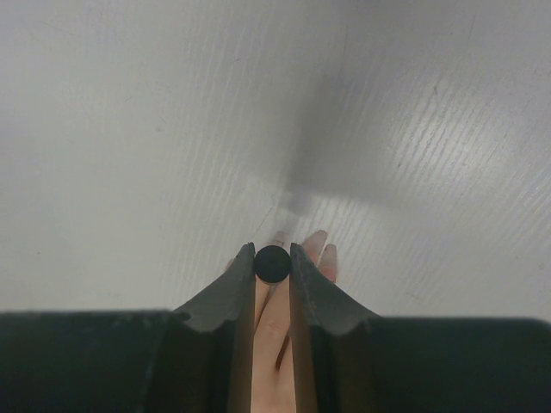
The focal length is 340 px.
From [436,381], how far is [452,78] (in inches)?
5.85

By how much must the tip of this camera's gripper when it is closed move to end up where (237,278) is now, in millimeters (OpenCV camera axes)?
(-10, 3, -49)

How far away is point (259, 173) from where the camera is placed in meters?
0.182

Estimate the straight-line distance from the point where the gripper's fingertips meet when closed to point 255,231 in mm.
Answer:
50

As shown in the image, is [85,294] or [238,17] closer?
[238,17]

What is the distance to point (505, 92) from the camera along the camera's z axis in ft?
0.463

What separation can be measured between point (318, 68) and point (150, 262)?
163 mm

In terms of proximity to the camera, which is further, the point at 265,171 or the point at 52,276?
the point at 52,276

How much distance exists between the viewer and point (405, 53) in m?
0.144

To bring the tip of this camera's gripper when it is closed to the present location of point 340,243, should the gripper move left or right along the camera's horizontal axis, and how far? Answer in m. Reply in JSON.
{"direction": "right", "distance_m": 0.037}

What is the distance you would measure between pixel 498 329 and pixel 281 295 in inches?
6.67

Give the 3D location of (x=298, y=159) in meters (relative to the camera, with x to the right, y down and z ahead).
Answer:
(0.011, -0.027, 0.174)

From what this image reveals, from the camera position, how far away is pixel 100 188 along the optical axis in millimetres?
212

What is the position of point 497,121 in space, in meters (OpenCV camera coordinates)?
(0.097, -0.039, 0.146)

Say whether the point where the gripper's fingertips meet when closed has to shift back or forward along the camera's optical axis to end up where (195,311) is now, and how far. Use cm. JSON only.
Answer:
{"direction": "back", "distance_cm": 7.3}

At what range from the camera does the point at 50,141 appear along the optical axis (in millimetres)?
207

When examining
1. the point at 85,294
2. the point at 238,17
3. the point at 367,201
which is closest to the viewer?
the point at 238,17

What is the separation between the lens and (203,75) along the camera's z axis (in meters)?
0.168

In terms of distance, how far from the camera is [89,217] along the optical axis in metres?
0.224

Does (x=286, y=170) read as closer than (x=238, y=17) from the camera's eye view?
No

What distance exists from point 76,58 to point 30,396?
0.201 m

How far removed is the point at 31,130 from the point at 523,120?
26.8cm

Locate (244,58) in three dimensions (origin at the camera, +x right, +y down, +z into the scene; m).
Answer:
(-0.015, -0.073, 0.160)

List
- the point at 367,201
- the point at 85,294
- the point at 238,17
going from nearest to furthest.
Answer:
the point at 238,17, the point at 367,201, the point at 85,294

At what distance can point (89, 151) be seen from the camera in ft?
0.666

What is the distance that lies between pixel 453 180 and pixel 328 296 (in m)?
0.109

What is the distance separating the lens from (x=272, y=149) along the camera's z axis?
0.175m
